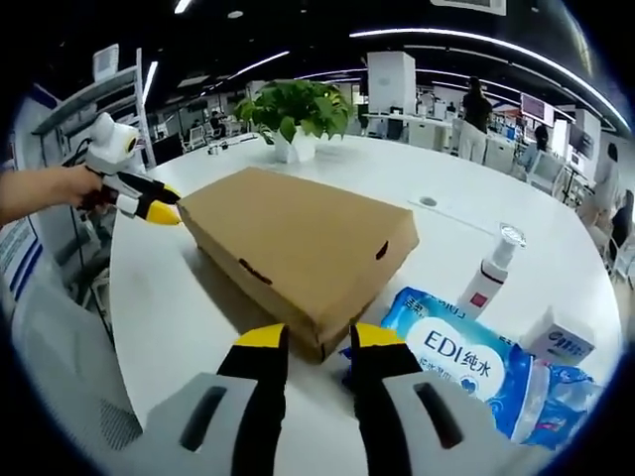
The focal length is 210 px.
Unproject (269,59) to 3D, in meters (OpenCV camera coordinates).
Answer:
(-1.331, -4.749, 4.064)

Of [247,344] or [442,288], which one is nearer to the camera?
[247,344]

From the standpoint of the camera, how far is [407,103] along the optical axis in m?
4.012

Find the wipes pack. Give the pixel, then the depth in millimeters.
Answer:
(466, 362), 115 millimeters

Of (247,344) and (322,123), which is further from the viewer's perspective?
(322,123)

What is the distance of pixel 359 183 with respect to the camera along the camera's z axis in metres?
0.489

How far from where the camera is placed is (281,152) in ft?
2.172

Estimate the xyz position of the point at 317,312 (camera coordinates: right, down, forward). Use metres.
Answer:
(0.000, 0.044, 0.111)

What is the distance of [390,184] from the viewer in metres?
0.477

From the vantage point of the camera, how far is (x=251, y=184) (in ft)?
0.893

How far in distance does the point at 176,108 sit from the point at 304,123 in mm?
6710

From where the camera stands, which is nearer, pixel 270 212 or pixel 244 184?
pixel 270 212

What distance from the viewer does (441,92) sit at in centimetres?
424.7

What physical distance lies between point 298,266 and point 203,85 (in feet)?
23.923

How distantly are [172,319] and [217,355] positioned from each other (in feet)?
0.293

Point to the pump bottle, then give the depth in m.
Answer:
(491, 278), 0.129 m

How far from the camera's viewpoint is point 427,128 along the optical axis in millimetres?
2347

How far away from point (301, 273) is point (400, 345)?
0.078 meters

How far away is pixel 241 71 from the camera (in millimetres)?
4535
